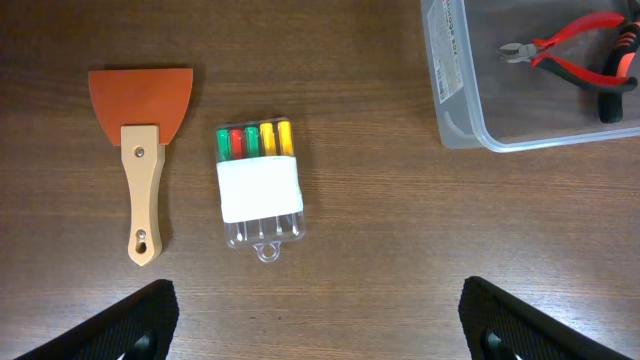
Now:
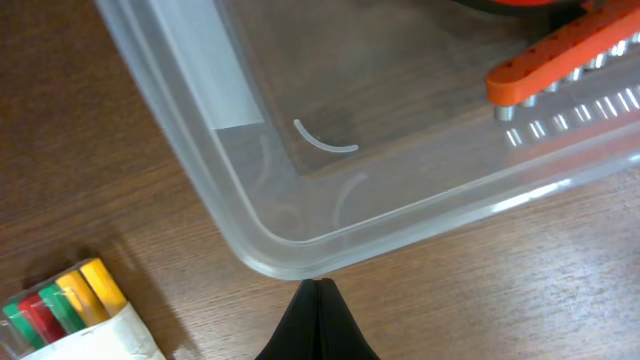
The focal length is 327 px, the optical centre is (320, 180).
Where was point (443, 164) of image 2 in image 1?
[515, 139]
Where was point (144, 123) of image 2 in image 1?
[352, 55]
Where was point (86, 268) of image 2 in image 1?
[281, 124]
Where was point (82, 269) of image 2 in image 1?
[278, 124]
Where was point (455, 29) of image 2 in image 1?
[542, 68]
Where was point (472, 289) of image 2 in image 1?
[511, 224]
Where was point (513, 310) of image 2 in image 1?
[532, 247]
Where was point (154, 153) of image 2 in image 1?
[351, 74]
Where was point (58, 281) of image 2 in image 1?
[261, 125]
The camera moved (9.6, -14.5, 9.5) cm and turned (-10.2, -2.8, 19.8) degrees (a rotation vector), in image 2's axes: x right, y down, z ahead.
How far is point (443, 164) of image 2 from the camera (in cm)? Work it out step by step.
Match in image 1: (515, 139)
Lens distortion: small
Without the rotation = (515, 139) rotated by (10.2, 2.8, -19.8) degrees = (511, 3)
Parallax in y = 3 - 164 = -161 px
Pixels from centre = 3 - 180 = -177 px
Depth = (focal length * move down - pixels from centre * move ahead) / parallax = (327 * (-14.5) - (-177) * 9.5) / (-161) = (-4741.5 - (-1681.5)) / (-161) = -3060 / (-161) = 19.0 cm
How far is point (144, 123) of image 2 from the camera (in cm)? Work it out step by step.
Match in image 1: (352, 55)
Lens distortion: small
Without the rotation = (352, 55) rotated by (10.2, 2.8, -19.8) degrees = (312, -24)
Parallax in x = 312 - 144 = 168 px
Pixels from centre = 312 - 320 = -8 px
Depth = (focal length * move right - pixels from centre * move ahead) / parallax = (327 * 9.6 - (-8) * 9.5) / 168 = (3139.2 - (-76)) / 168 = 3215.2 / 168 = 19.1 cm
